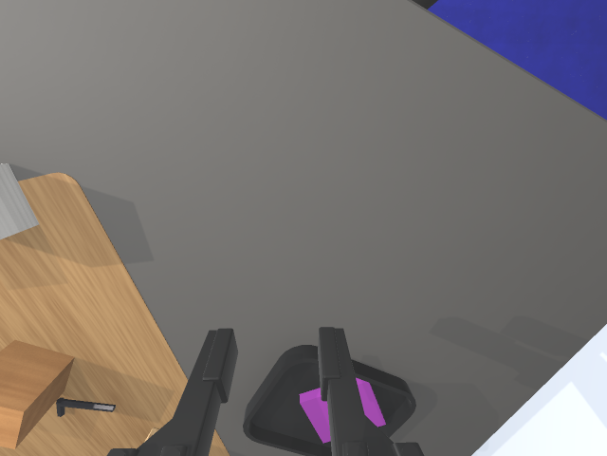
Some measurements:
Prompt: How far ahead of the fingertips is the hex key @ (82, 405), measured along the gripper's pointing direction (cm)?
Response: 3.5

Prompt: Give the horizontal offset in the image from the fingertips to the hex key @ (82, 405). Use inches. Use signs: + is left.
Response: +6.6

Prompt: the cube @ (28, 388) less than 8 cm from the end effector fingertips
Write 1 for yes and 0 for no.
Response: 0

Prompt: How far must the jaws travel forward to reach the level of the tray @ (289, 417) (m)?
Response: 0.037

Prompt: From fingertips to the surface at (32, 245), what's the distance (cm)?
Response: 16.9

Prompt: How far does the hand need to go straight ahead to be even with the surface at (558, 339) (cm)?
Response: 6.2

